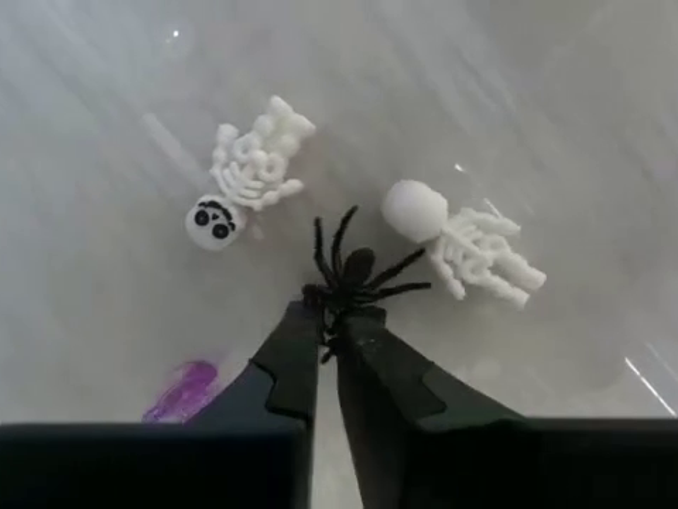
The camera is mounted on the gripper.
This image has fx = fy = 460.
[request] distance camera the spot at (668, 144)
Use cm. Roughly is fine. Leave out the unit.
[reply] 10
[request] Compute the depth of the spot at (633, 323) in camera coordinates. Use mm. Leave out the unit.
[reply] 109
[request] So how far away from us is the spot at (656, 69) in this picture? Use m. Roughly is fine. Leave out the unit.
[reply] 0.10
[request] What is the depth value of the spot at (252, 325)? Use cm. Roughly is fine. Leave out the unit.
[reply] 11
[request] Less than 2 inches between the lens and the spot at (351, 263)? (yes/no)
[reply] no
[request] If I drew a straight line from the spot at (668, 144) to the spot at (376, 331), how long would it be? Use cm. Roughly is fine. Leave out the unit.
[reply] 7
